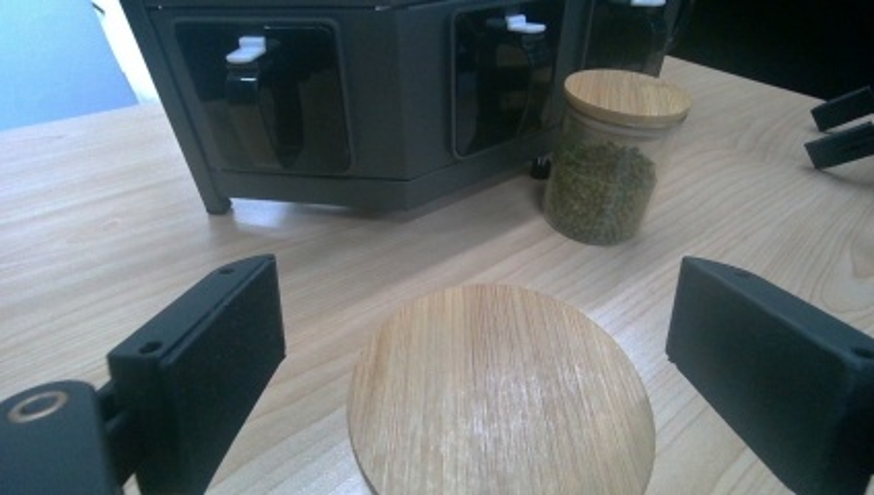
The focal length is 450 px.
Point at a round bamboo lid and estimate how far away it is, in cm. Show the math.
Location: (499, 403)
Opposite edges: (351, 389), (644, 389)
Apparent size = 644 - 351 = 293 px
Actual size ≈ 6.6 cm
Depth = focal length × actual size / apparent size = 450 × 6.6 / 293 = 10.1 cm
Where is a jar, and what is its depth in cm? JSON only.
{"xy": [627, 114], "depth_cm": 22.2}
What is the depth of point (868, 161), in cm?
36.4
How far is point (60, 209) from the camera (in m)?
0.297
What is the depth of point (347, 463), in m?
0.174
